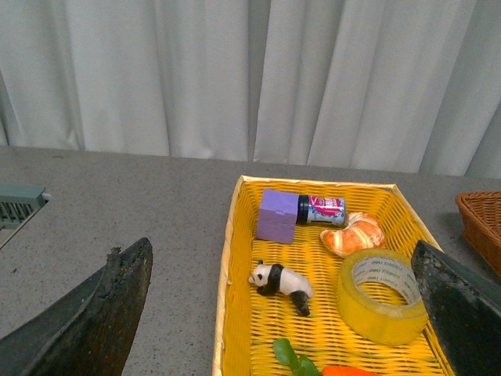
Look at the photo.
- How far left or right should I steer the arm to line up with the basket located at <251, 320>? No need to be exact. Spell it out.
- Eight millimetres left
- In gripper-forward terms, how far away is the basket located at <251, 320> from the tips? No need to be exact. Spell it out.
- One hundred seventy-one millimetres
